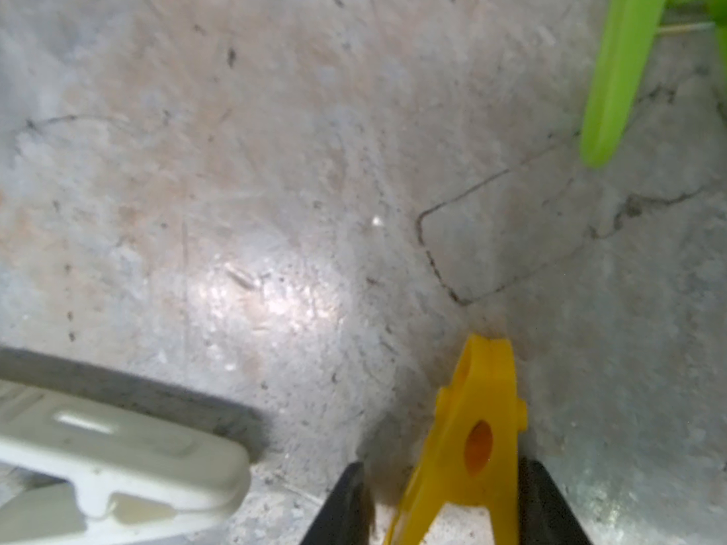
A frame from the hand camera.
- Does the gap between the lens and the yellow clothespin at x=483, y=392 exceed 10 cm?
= no
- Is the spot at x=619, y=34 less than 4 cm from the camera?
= no
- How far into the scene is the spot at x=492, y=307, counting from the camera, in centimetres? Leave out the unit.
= 8
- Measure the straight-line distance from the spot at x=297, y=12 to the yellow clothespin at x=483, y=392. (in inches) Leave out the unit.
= 3
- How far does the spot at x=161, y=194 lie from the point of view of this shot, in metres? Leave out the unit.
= 0.09
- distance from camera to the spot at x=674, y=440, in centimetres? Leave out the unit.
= 9
